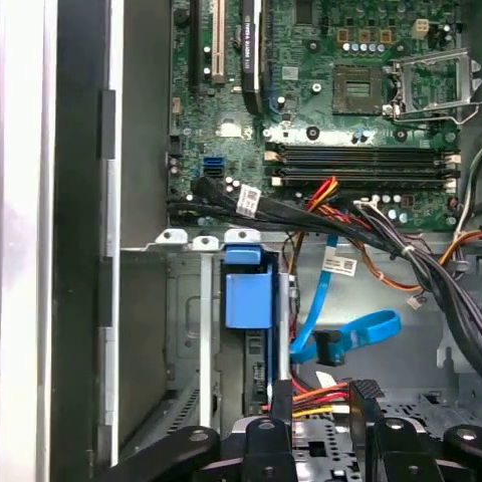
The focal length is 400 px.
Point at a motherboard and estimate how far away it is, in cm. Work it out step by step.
Pixel: (296, 92)
Edges: (171, 107), (467, 117)
Apparent size = √((467 − 171)² + (117 − 107)²) = 296 px
Physical size ≈ 24.5 cm
Distance = focal length × physical size ÷ apparent size = 400 × 24.5 ÷ 296 = 33.1 cm
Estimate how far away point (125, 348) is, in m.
0.24
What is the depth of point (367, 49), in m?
0.34
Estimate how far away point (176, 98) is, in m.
0.33
